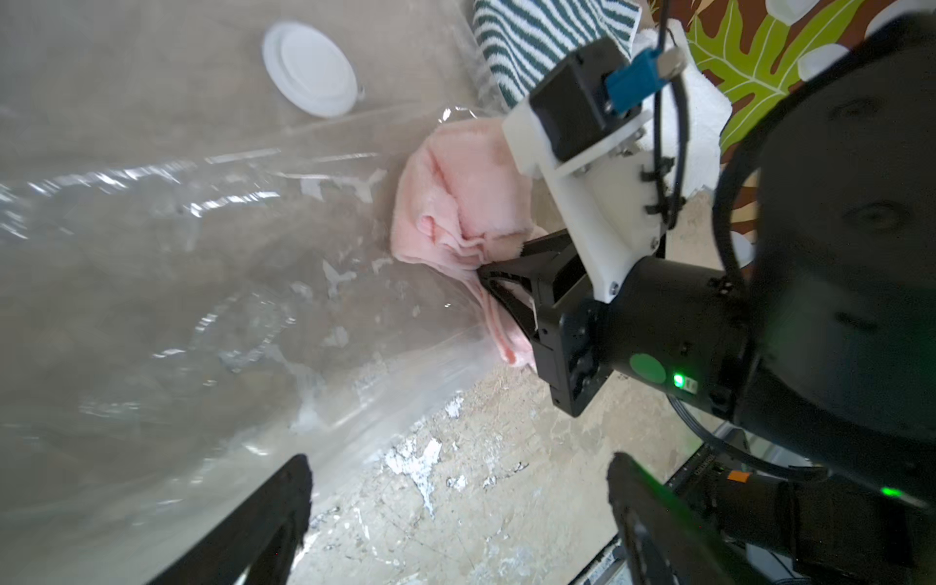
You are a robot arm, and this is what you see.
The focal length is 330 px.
Operator: Along the line the hand is pointing, how far ahead of the fingertips does the folded towel at x=455, y=202 lie?
Robot: ~14.6 centimetres
Operator: pointing at the folded towel at x=455, y=202: required horizontal and vertical move
Robot: 0.6 centimetres to the left, then 4.0 centimetres up
